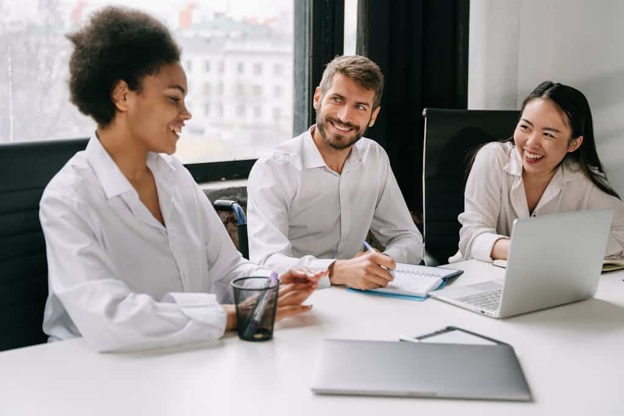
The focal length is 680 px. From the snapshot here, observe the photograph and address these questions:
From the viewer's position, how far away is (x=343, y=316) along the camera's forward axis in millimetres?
1420

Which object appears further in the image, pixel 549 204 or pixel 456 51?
pixel 456 51

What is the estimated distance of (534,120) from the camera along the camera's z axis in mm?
2293

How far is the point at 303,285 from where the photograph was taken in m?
1.46

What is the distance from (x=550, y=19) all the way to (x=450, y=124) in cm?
111

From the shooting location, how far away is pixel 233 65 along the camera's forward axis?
2652mm

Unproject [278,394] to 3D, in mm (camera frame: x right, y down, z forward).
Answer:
(-52, 289, 1050)

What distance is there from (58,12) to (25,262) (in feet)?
3.59

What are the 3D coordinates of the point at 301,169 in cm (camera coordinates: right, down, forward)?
(-3, -13, 218)

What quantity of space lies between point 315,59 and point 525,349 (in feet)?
6.00

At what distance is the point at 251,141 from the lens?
2.79 meters

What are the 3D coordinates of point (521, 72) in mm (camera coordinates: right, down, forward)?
(995, -641, 3211)

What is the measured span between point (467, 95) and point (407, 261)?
120cm

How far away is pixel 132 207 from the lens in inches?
56.2

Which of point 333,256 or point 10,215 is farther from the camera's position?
point 333,256

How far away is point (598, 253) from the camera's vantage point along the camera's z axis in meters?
1.55

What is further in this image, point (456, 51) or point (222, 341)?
point (456, 51)

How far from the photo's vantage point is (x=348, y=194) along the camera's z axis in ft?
7.39

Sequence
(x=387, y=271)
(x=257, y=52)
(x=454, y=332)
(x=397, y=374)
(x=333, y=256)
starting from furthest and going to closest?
1. (x=257, y=52)
2. (x=333, y=256)
3. (x=387, y=271)
4. (x=454, y=332)
5. (x=397, y=374)

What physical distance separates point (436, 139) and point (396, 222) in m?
0.36

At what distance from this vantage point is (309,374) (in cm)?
112

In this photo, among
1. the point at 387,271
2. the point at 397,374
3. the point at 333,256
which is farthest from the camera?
the point at 333,256

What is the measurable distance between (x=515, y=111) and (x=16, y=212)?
1.85 metres
